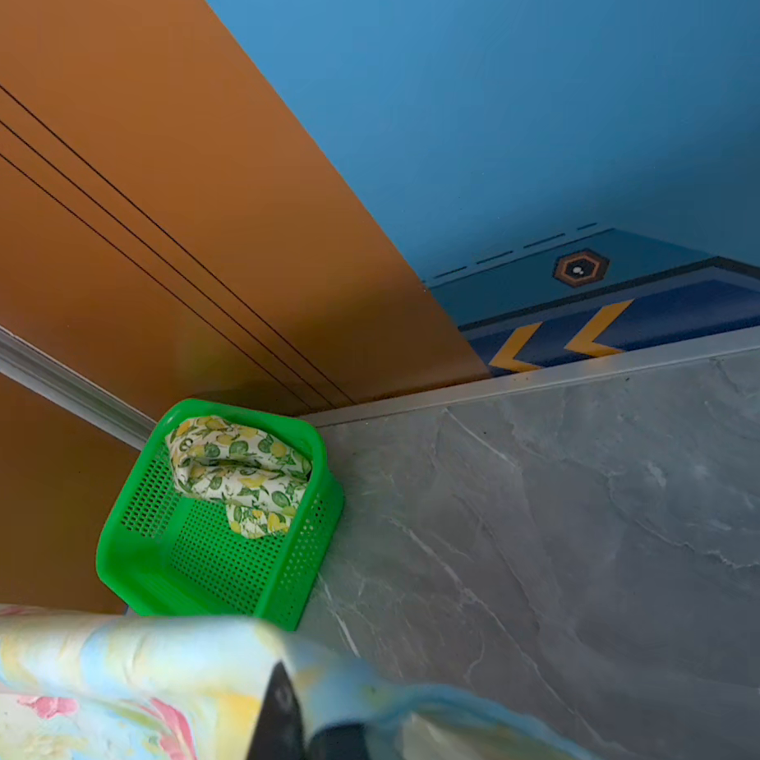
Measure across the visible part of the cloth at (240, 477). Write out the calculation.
Physical size: about 17.8 cm
Edge pixels: (167, 446), (299, 503)
Size in pixels = sqrt((299 - 167)^2 + (503 - 446)^2) = 144 px
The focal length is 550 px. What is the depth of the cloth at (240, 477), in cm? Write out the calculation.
Depth = focal length * physical size / size in pixels = 550 * 17.8 / 144 = 68.0 cm
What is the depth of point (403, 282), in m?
0.560
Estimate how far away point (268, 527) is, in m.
0.697
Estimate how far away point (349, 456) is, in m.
0.712
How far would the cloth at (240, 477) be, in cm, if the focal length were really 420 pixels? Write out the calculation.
Depth = focal length * physical size / size in pixels = 420 * 17.8 / 144 = 51.9 cm
